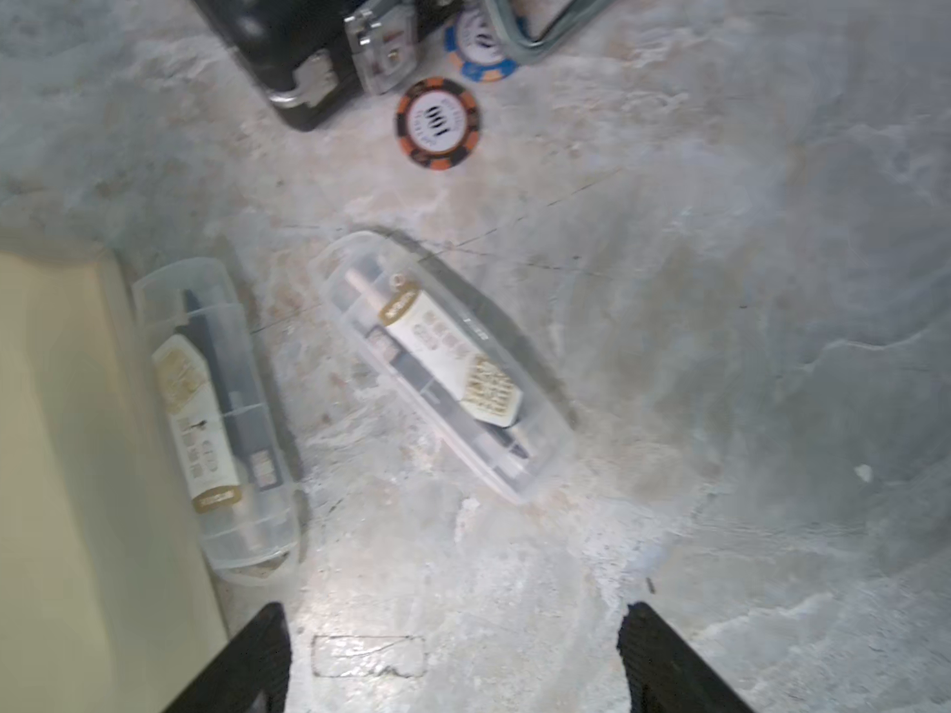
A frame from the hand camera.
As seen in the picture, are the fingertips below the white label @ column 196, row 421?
Yes.
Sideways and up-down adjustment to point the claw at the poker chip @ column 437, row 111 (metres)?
0.005 m left, then 0.104 m up.
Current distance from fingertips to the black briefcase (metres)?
0.185 m.
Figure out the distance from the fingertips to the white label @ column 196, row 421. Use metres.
0.147 m.
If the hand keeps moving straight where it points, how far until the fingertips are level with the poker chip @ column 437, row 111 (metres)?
0.179 m.
